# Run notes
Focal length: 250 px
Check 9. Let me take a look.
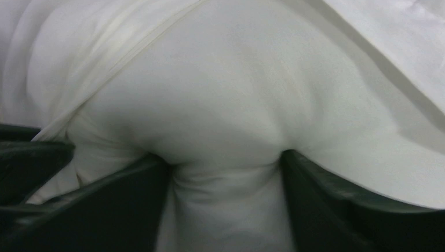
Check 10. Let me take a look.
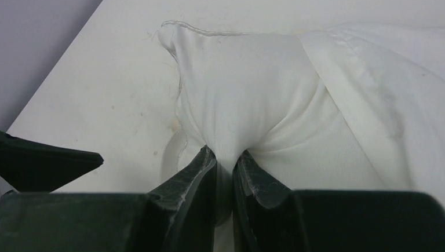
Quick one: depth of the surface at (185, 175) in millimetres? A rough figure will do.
98
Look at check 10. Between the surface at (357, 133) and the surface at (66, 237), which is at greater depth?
surface at (357, 133)
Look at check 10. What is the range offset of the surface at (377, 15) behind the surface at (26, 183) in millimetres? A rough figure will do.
85
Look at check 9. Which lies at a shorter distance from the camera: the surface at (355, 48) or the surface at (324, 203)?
surface at (324, 203)
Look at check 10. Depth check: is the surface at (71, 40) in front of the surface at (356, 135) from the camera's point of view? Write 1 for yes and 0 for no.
0
